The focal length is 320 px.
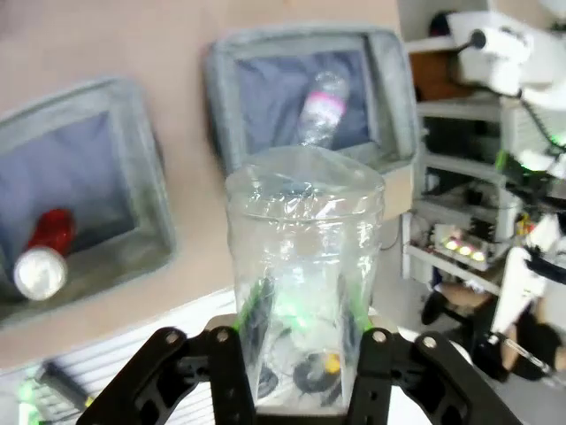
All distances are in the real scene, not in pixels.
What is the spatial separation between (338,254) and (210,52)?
0.33 metres

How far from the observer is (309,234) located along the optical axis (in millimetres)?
100

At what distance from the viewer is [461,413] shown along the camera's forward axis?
0.07 metres

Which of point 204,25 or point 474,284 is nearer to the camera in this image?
point 204,25

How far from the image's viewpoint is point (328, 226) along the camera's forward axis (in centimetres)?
9.9

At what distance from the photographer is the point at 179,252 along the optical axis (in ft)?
1.14

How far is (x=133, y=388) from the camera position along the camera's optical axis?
0.260ft

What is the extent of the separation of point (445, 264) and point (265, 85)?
170.2cm

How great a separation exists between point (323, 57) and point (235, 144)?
0.704ft

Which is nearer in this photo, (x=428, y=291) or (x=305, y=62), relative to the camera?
(x=305, y=62)

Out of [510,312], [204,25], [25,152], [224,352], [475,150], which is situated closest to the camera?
[224,352]

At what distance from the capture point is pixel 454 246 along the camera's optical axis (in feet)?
6.95

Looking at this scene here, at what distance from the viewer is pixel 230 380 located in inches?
3.38

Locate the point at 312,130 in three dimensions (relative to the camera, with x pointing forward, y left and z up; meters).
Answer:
(0.426, -0.034, 0.117)

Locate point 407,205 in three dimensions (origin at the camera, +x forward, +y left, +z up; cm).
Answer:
(62.0, -24.2, 2.1)

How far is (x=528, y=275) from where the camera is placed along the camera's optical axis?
1.38 m

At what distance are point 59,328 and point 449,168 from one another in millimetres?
1649
